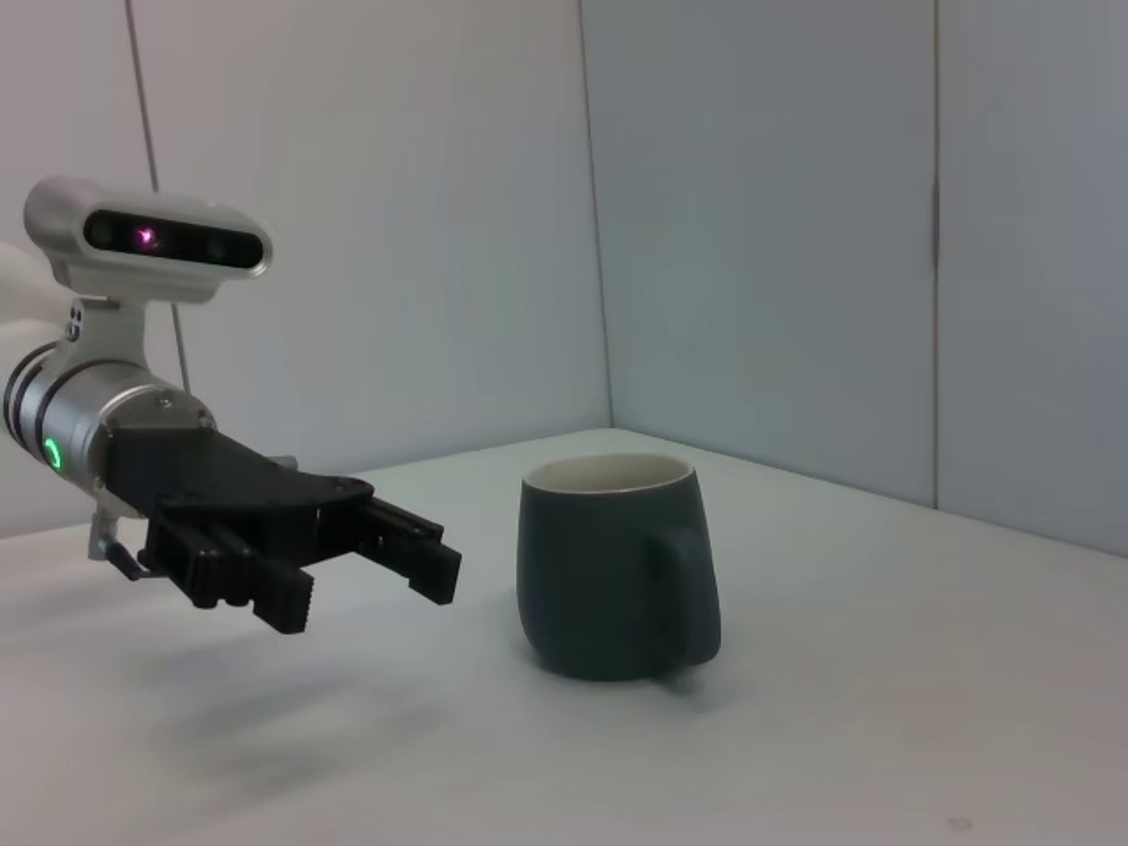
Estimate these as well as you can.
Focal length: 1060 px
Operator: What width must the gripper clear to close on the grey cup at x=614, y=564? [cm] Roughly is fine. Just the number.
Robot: 9
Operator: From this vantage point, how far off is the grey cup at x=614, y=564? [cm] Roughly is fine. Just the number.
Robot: 47
